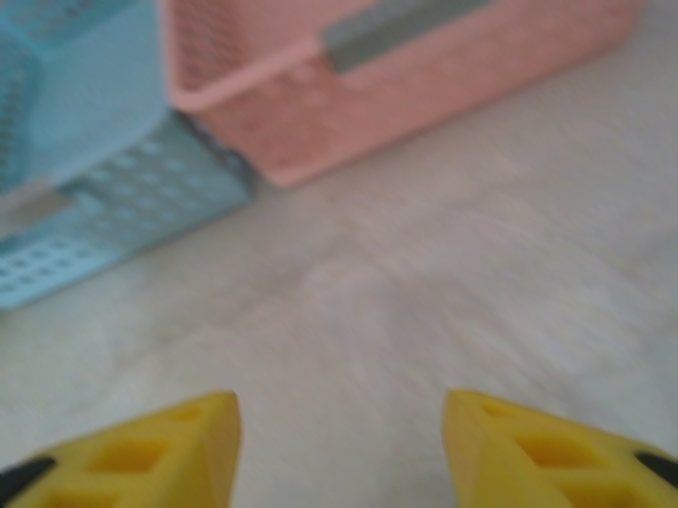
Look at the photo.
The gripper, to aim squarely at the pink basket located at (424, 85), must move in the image up.
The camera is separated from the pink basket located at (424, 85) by 0.185 meters.
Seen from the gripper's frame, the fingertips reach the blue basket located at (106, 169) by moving 0.101 meters to the left, 0.026 meters up and 0.110 meters forward.
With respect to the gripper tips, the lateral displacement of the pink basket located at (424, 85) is 0.038 meters to the right.
